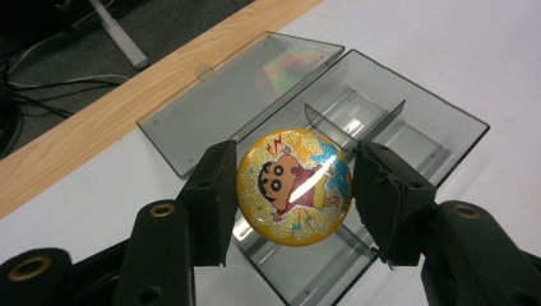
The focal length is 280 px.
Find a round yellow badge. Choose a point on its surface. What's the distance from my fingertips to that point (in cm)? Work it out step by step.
Where the fingertips would meet: pixel (294, 171), depth ~ 11.4 cm
Round yellow badge: pixel (294, 175), depth ~ 9.1 cm
Forward = object depth - fingertip depth = 9.1 - 11.4 = -2.3 cm
Right of the fingertips ~ -0.2 cm
Down from the fingertips ~ 0.0 cm
Total distance = sqrt(forward**2 + right**2 + down**2) = sqrt((-2.3)**2 + (-0.2)**2 + 0.0**2) = 2.3 cm
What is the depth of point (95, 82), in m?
1.26
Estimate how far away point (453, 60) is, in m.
0.28
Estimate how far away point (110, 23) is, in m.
1.37
